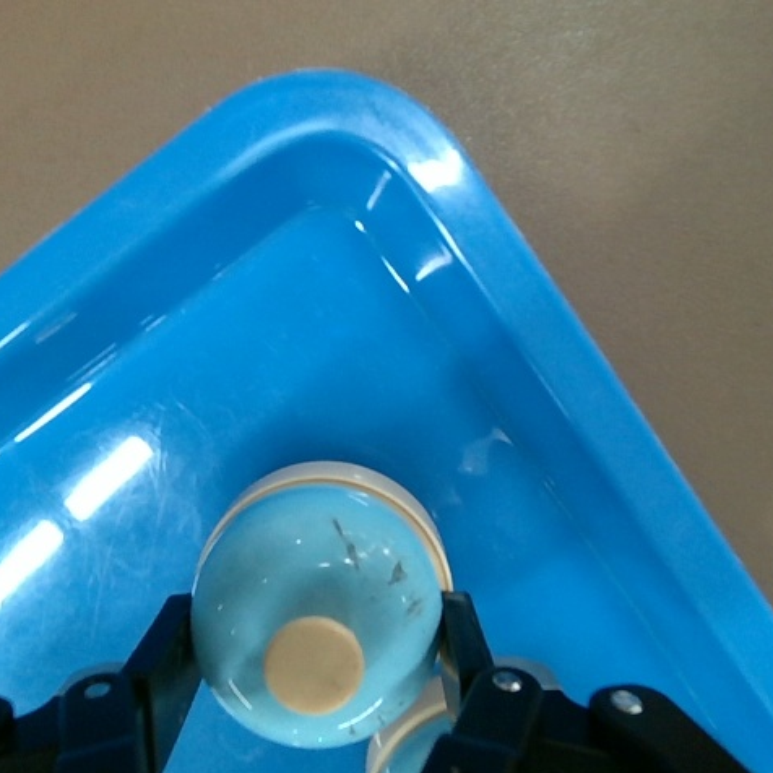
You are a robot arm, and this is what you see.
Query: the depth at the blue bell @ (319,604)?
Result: Approximately 0.127 m.
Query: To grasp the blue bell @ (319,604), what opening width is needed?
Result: It measures about 0.054 m.
